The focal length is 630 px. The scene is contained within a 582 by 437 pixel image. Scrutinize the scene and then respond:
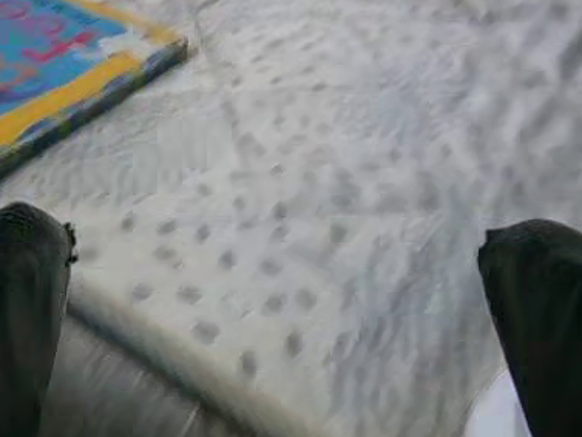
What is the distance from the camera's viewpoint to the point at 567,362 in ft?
0.269

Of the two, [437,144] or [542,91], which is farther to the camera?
[542,91]

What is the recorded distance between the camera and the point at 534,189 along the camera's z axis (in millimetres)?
283

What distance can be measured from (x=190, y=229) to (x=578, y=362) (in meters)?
0.174

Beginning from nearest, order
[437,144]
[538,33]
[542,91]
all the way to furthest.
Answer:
[437,144], [542,91], [538,33]

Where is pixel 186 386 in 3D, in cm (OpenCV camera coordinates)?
(-3.2, 5.1, 18.9)

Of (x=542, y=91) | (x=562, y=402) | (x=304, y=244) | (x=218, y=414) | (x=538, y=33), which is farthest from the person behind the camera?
(x=538, y=33)

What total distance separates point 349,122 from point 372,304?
0.118m

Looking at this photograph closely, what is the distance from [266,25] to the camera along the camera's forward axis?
39.1 centimetres

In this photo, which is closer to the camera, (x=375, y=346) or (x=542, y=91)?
(x=375, y=346)

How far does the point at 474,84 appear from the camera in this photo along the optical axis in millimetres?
356

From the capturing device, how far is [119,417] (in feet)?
0.626

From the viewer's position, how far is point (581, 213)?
0.896 feet

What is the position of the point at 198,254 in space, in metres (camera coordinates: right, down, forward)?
(-0.034, 0.013, 0.227)

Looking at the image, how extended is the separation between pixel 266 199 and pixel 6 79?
14.1cm

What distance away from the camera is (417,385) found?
7.72 inches

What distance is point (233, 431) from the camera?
18.1cm

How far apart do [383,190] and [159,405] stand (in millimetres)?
131

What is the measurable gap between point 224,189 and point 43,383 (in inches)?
6.89

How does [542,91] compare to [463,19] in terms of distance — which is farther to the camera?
[463,19]

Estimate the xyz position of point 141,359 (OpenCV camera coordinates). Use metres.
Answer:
(-0.047, 0.044, 0.194)

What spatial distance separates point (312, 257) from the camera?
0.764ft

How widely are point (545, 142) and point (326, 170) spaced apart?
0.377 ft
